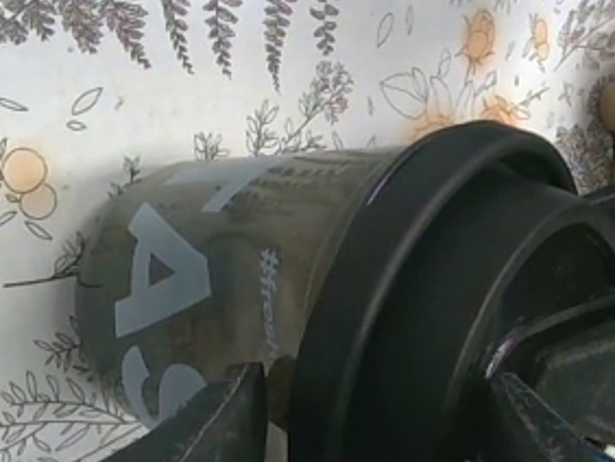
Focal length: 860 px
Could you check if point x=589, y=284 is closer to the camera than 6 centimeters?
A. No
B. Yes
A. No
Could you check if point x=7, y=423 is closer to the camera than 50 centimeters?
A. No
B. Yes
B. Yes
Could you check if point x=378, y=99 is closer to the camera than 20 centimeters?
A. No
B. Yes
A. No
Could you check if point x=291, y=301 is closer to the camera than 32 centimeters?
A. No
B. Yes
B. Yes
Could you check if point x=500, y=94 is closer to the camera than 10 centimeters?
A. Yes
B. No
B. No
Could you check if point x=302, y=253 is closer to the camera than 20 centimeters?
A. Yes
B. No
A. Yes
